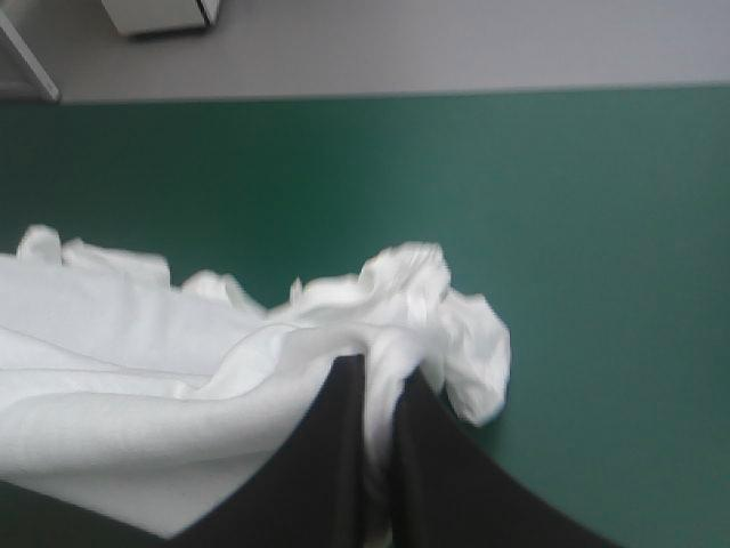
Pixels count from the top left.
Measured from the camera, the point at x=548, y=71 is 169 centimetres away.
The distance from the camera to the point at x=641, y=119 is 69 centimetres.
The camera is separated from the point at x=205, y=85 by 193 centimetres.
Between the point at x=172, y=74 and the point at x=363, y=450, the one that lies farther from the camera is the point at x=172, y=74.
The range offset of the point at x=646, y=176 beyond the point at x=562, y=491 is 17 centimetres.
Measured in 3D, the distance from the point at x=548, y=71 to the point at x=641, y=119 is 109 centimetres.
A straight line from the point at x=646, y=176 to the point at x=562, y=491 would be 36 centimetres long.
The distance from the point at x=172, y=74 to the point at x=205, y=85 is 15 centimetres.
